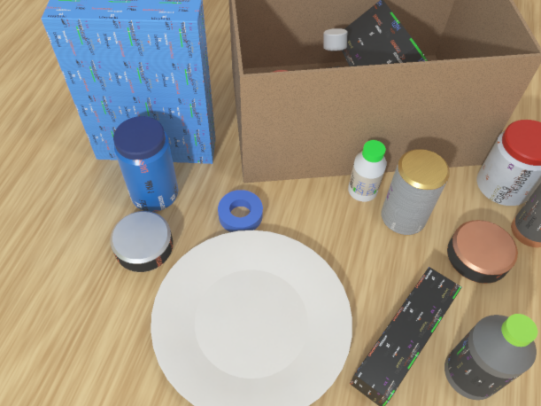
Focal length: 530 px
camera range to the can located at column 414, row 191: 697 mm
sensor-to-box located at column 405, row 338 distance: 659 mm
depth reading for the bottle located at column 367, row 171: 762 mm
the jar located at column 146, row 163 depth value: 700 mm
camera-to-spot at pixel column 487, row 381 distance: 604 mm
